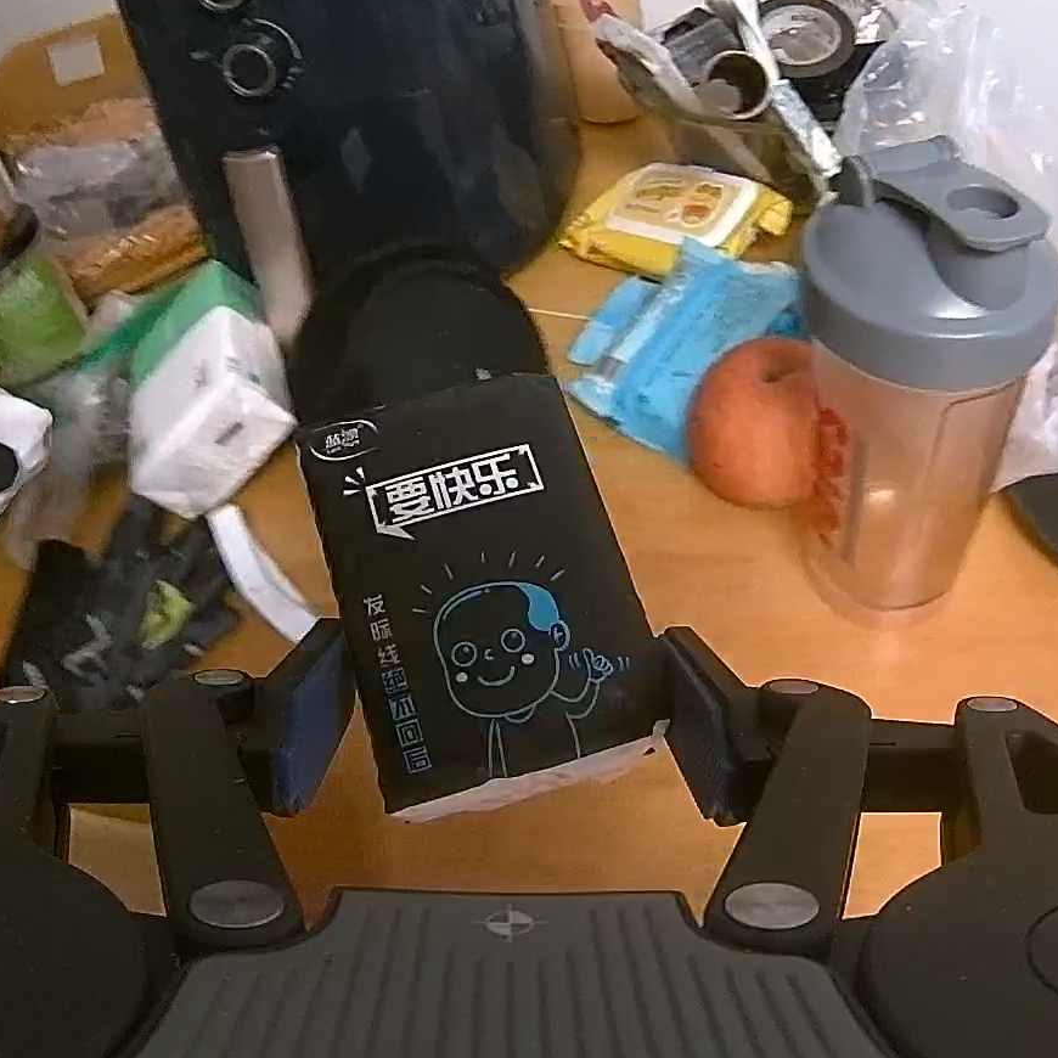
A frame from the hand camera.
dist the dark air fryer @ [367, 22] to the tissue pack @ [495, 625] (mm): 416
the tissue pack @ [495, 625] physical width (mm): 43
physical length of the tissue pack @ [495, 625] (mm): 64
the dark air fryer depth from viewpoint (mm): 456
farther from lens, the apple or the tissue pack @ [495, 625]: apple
